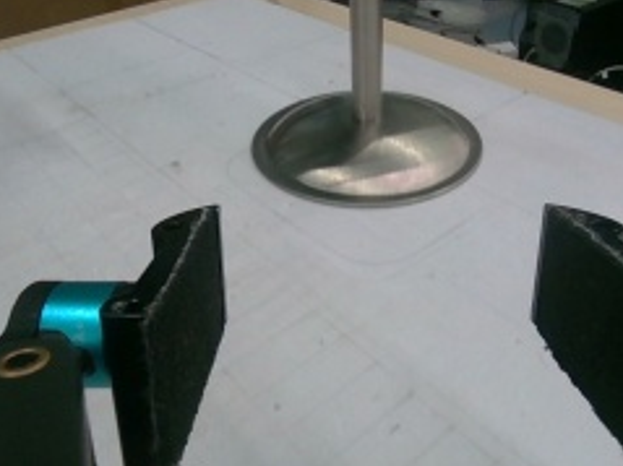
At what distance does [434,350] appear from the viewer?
0.233m

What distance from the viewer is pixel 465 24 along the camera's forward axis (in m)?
2.431

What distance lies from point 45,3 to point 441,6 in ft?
5.644

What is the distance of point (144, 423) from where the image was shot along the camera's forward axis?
0.070 metres

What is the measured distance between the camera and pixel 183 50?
0.520m

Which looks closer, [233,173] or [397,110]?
[233,173]

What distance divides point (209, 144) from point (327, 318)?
17.6 cm

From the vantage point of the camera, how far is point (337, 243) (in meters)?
0.291

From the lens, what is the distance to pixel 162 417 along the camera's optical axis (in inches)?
2.83

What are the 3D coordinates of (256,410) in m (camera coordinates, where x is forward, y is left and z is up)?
(0.215, 0.021, -0.067)

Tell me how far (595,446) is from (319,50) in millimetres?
400

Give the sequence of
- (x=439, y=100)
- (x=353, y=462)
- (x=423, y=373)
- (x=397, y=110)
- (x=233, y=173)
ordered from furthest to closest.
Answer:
(x=439, y=100), (x=397, y=110), (x=233, y=173), (x=423, y=373), (x=353, y=462)

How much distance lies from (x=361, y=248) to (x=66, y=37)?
0.439 metres

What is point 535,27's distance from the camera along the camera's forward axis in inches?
61.73

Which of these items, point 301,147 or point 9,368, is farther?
point 301,147

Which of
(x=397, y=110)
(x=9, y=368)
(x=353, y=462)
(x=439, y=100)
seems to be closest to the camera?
(x=9, y=368)

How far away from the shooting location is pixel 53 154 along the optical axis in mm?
377

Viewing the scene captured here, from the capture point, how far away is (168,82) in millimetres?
464

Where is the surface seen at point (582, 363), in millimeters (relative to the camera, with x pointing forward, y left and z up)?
(89, -43, -21)

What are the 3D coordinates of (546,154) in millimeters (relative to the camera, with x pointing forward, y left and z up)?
(348, -146, 49)

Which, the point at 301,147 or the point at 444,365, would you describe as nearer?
the point at 444,365

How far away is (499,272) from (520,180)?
83 millimetres

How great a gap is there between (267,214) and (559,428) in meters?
0.178
